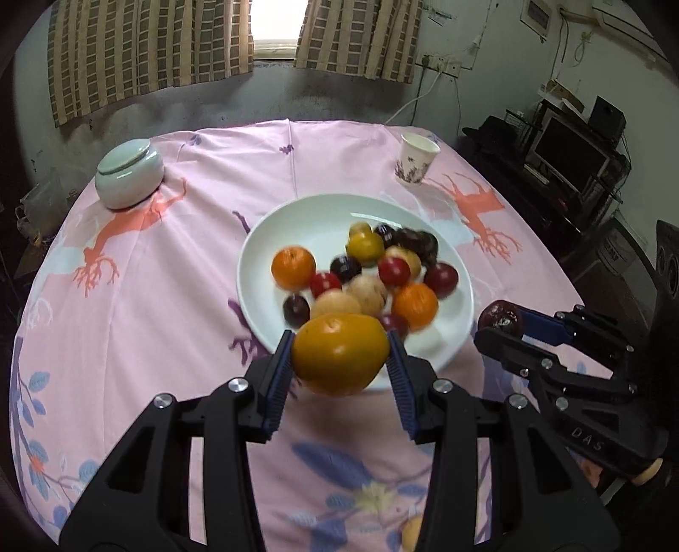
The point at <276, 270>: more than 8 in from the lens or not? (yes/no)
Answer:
Yes
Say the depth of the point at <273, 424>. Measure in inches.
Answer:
Somewhere near 2.8 in.
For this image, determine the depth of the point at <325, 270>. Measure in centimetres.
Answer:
It's 29.1 cm away.
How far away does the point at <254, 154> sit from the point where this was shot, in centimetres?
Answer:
About 44.0 cm from the camera.
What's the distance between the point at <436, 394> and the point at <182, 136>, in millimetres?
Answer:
~665 mm
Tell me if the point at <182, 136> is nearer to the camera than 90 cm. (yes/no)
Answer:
Yes
